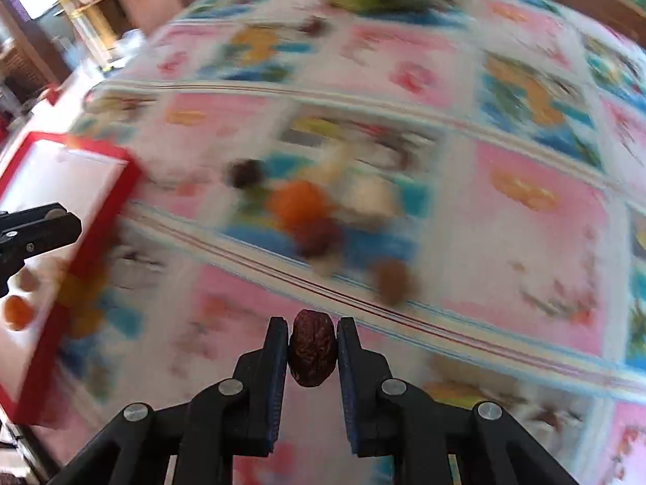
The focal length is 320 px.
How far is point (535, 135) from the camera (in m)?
0.20
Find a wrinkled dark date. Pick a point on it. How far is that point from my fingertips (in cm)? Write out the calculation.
Where the fingertips would meet: pixel (314, 331), depth ≈ 12.9 cm
Wrinkled dark date: pixel (313, 345), depth ≈ 10.6 cm
Ahead = object depth - fingertip depth = 10.6 - 12.9 = -2.3 cm
Right of the fingertips ≈ 0.0 cm
Down from the fingertips ≈ -0.1 cm
Straight-line distance = sqrt(ahead^2 + right^2 + down^2) = sqrt((-2.3)^2 + 0.0^2 + (-0.1)^2) = 2.3 cm
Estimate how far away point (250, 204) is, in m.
0.21
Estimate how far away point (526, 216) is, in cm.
17.1
